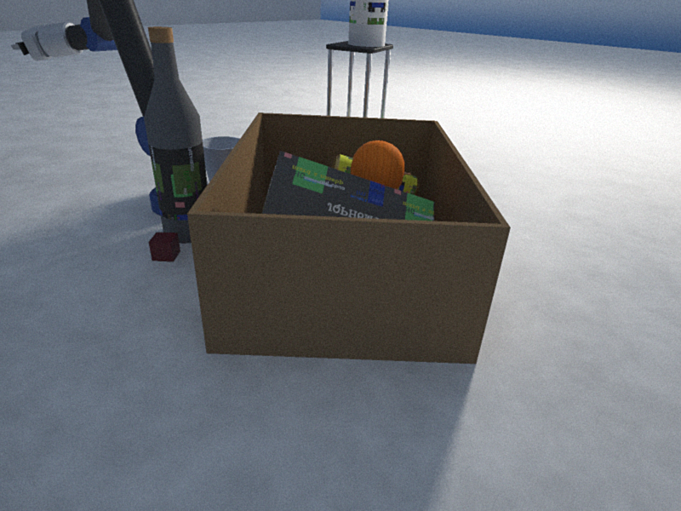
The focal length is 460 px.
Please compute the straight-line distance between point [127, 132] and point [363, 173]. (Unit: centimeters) They're about 91.1 cm apart.
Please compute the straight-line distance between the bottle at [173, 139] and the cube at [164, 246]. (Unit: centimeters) They're about 15.1 cm apart.
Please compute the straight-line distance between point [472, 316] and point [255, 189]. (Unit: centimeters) They're about 41.1 cm apart.
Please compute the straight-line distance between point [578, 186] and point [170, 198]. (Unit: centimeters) They're about 84.2 cm apart.
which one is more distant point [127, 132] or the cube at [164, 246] Looks like point [127, 132].
